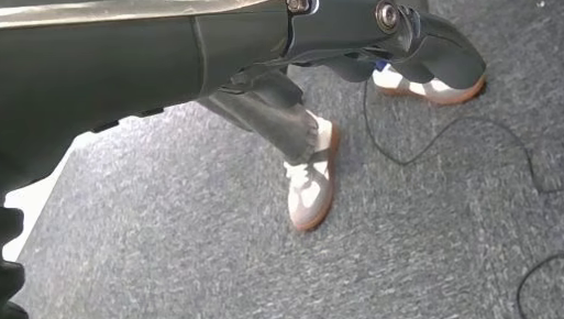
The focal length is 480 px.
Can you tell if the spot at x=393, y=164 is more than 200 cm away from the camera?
No.

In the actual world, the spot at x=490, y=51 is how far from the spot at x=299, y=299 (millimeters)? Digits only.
620

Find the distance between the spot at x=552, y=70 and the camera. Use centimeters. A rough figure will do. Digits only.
80

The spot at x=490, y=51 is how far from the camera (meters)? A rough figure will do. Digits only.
0.92

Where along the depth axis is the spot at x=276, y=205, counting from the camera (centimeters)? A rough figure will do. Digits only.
107

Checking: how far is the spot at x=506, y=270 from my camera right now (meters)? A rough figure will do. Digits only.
0.65

